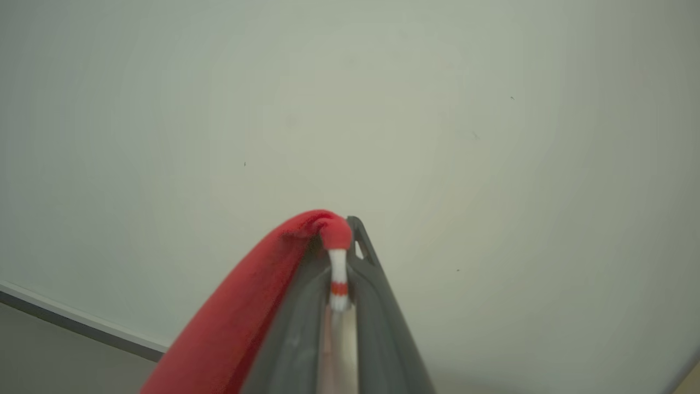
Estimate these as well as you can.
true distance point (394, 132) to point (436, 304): 0.370 m
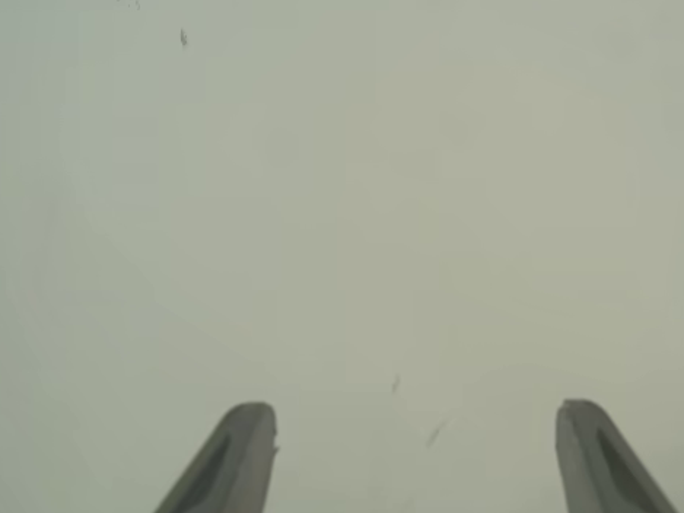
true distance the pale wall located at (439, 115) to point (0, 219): 0.293 m
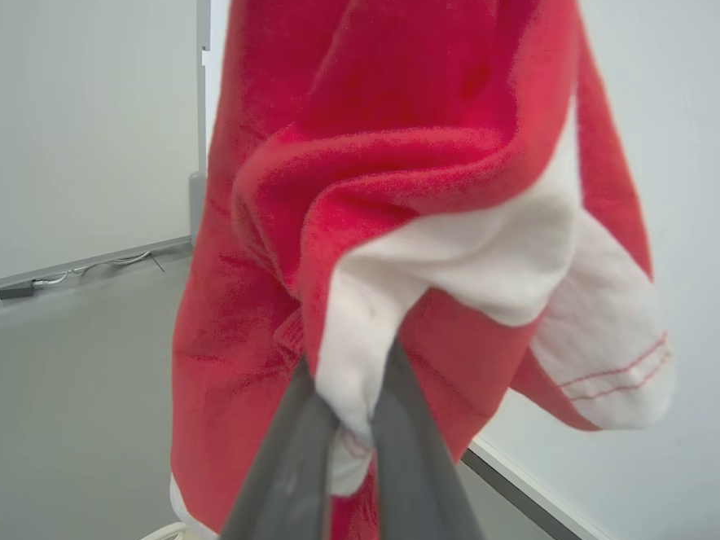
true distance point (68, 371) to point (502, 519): 0.841 m
